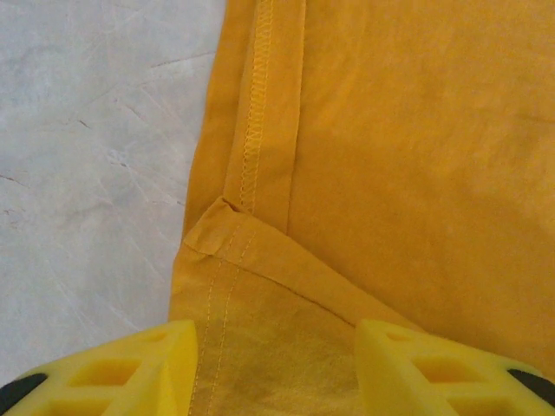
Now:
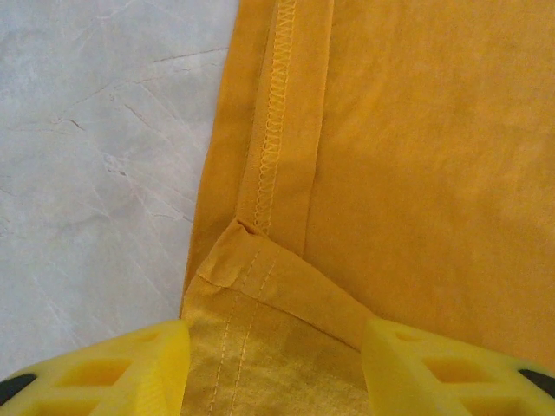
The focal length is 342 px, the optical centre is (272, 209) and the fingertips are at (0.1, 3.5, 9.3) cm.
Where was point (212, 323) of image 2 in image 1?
[197, 287]
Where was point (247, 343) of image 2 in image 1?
[229, 304]
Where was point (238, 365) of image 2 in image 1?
[223, 326]
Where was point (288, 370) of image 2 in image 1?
[267, 329]
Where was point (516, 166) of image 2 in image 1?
[485, 145]
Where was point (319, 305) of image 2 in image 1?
[297, 271]
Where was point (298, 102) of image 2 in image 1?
[277, 94]
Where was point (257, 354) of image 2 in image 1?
[239, 314]
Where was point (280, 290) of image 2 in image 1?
[260, 257]
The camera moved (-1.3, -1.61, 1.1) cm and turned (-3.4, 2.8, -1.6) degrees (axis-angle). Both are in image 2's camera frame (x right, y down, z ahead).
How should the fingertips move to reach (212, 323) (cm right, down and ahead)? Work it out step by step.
Same point in image 1: (197, 287)
Lens distortion: small
Corrected for the turn = (197, 287) rotated by (3.4, -2.8, 1.6) degrees = (178, 264)
Parallax in y = 264 - 323 = -59 px
Pixels from centre = 264 - 209 = 55 px
Depth = (focal length × move down - pixels from centre × move ahead) / parallax = (342 × (-1.61) - 55 × 1.1) / (-59) = (-550.62 - 60.5) / (-59) = -611.12 / (-59) = 10.4 cm
Right of the camera = (x - centre x) × depth / focal length = (212 - 272) × 10.4 / 342 = -1.8 cm
Down from the camera = (y - centre y) × depth / focal length = (323 - 209) × 10.4 / 342 = 3.5 cm
Offset = (right, down, depth) - fingertips = (-1.8, 3.5, 10.4) - (0.1, 3.5, 9.3) = (-1.9, 0.0, 1.1) cm
Would closing now pinch that exact spot? maybe
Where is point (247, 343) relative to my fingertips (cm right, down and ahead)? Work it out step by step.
Same point in image 1: (229, 304)
Lens distortion: small
Corrected for the turn = (229, 304) rotated by (3.4, -2.8, 1.6) degrees = (210, 282)
Parallax in y = 282 - 343 = -61 px
Pixels from centre = 282 - 209 = 73 px
Depth = (focal length × move down - pixels from centre × move ahead) / parallax = (342 × (-1.61) - 73 × 1.1) / (-61) = (-550.62 - 80.3) / (-61) = -630.92 / (-61) = 10.3 cm
Right of the camera = (x - centre x) × depth / focal length = (247 - 272) × 10.3 / 342 = -0.8 cm
Down from the camera = (y - centre y) × depth / focal length = (343 - 209) × 10.3 / 342 = 4.0 cm
Offset = (right, down, depth) - fingertips = (-0.8, 4.0, 10.3) - (0.1, 3.5, 9.3) = (-0.9, 0.5, 1.0) cm
Would closing now pinch that exact spot? maybe
